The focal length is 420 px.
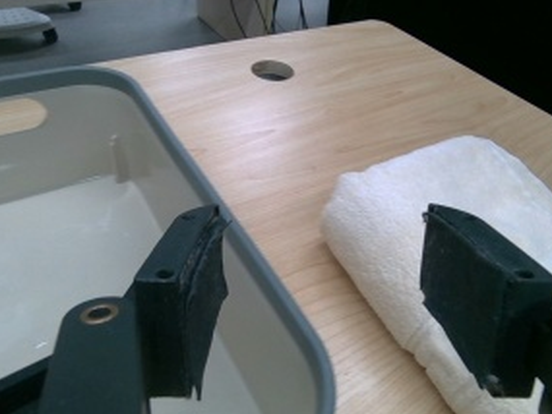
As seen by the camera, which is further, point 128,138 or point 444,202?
point 128,138

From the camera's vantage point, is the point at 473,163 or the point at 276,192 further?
the point at 276,192

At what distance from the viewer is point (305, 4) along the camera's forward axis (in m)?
1.72

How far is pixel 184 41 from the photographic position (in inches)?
70.13

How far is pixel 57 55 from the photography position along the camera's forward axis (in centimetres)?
159.6

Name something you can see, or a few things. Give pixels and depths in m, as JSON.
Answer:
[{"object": "folded white towel", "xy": [490, 202], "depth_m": 0.289}]

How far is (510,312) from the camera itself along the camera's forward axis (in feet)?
0.23

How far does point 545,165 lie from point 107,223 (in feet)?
1.30

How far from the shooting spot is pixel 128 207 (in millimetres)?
303

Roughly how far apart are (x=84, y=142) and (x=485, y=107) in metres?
0.42

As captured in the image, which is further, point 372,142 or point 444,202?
point 372,142

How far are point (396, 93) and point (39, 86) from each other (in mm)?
358

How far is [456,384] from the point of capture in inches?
8.16

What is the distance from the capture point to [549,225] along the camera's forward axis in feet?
0.92

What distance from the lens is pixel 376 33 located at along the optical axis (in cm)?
59.7

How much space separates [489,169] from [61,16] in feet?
6.68

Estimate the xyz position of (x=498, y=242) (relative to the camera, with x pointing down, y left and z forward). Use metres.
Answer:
(0.007, -0.043, 0.081)

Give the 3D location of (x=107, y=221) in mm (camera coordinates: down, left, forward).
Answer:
(10, 117, 293)
